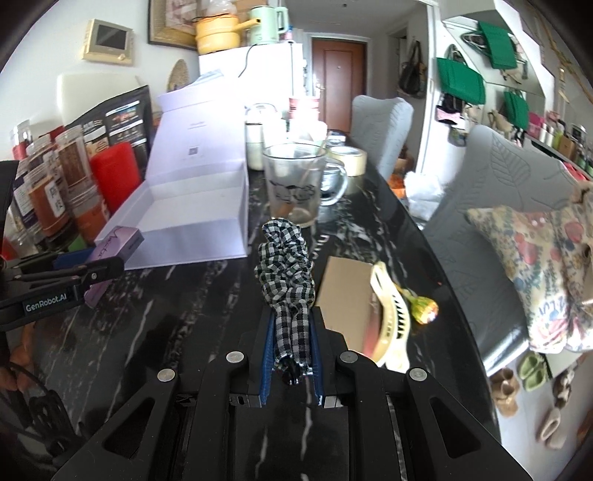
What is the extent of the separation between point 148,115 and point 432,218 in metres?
0.738

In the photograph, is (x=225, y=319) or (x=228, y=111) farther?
(x=228, y=111)

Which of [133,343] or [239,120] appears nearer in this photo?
[133,343]

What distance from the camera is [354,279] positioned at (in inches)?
8.03

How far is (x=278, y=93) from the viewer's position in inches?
35.57

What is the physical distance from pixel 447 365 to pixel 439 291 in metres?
0.099

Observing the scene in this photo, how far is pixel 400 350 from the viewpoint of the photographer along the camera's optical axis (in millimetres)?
162

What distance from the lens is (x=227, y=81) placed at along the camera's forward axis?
42.4 cm

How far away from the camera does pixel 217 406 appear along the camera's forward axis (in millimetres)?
50

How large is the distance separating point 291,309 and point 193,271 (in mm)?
201

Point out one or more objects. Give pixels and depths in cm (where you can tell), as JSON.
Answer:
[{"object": "glass mug", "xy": [297, 189]}, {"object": "black-and-white checked scrunchie", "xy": [285, 266], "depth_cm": 13.1}, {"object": "black marble table", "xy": [185, 315], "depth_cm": 22.0}, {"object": "cream hair clip", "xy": [389, 315], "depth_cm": 18.9}, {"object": "lollipop", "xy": [424, 309], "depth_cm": 18.9}]

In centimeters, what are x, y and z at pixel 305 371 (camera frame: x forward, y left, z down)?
(9.8, -0.7, 5.6)

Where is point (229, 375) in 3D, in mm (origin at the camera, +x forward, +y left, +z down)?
(65, 20, 40)

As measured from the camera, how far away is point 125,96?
330mm

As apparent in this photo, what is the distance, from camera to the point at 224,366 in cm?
6.8

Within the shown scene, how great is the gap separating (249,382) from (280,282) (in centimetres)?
6.6

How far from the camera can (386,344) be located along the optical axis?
166mm

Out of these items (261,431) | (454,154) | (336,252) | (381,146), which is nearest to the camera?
(261,431)
